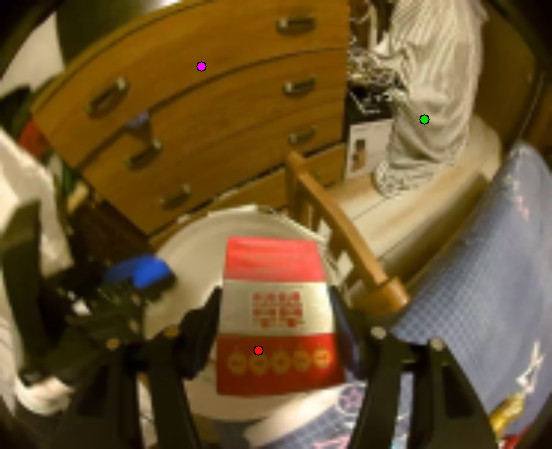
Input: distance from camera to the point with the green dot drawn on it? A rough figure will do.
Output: Roughly 59 cm.
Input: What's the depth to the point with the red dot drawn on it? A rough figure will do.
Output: Maybe 9 cm.
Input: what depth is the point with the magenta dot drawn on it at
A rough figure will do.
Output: Roughly 30 cm from the viewpoint.
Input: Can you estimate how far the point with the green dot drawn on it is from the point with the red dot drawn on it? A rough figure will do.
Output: Looks like 95 cm.
